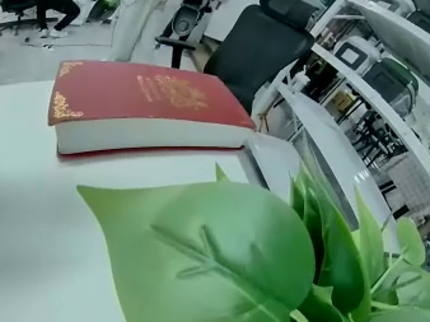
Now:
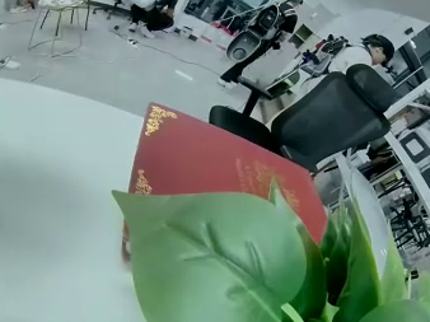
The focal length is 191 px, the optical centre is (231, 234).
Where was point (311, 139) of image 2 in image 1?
[245, 73]
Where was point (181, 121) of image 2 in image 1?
[87, 65]
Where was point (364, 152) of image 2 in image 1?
[302, 73]
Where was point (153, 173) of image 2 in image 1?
[67, 93]
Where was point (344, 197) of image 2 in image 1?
[298, 128]
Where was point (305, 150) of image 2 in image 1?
[242, 86]
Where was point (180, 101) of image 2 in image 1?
hidden
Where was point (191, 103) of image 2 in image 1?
hidden
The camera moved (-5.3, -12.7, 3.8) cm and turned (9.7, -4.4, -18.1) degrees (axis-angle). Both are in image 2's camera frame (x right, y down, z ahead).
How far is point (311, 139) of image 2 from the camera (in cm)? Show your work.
Match in image 1: (245, 73)
Lens distortion: too large to triangulate
Depth ≈ 95.1 cm
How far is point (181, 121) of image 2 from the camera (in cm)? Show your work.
Match in image 1: (87, 65)
Lens distortion: too large to triangulate
Depth ≈ 20.0 cm
